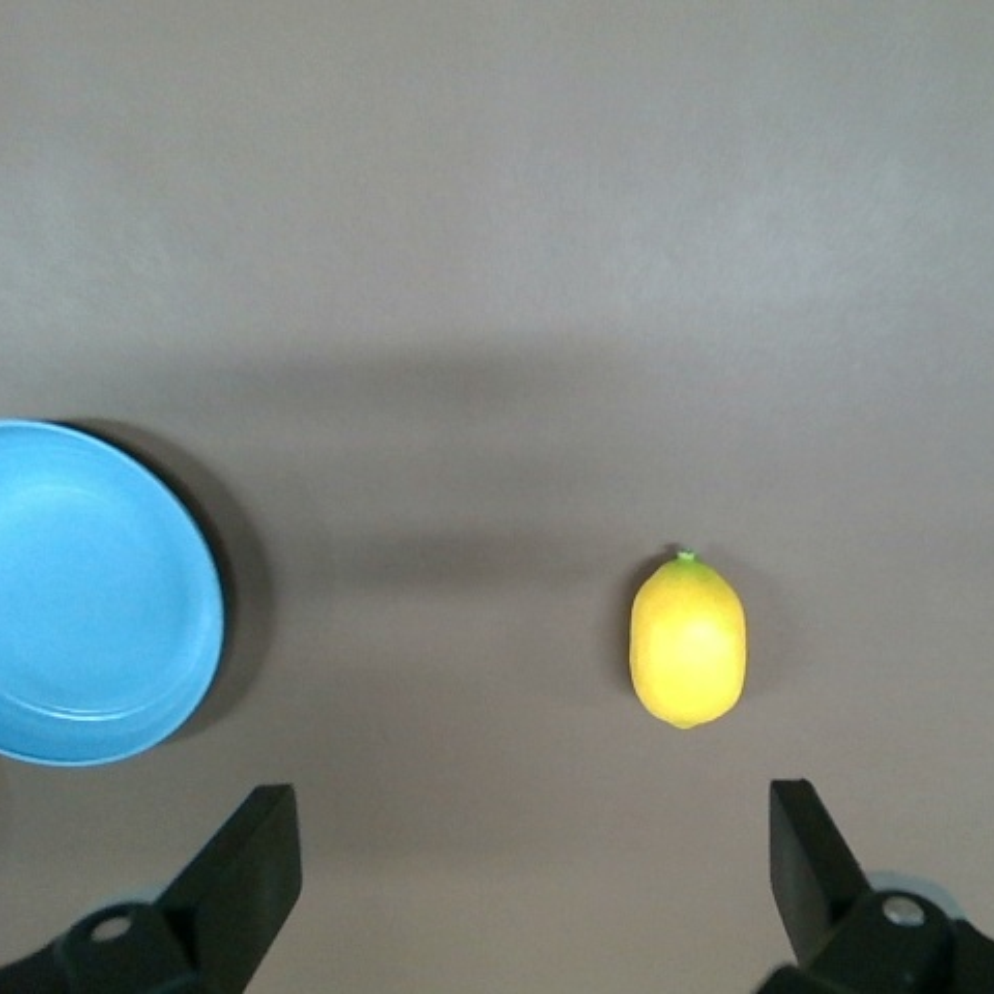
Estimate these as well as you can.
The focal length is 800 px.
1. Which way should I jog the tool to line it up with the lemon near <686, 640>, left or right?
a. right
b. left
a
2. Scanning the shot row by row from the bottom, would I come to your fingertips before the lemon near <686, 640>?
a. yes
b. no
a
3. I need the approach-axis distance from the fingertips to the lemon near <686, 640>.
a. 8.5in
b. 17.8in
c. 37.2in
a
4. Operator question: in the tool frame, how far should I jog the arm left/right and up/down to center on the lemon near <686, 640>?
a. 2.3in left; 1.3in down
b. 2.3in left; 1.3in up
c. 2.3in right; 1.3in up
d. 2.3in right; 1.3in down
d
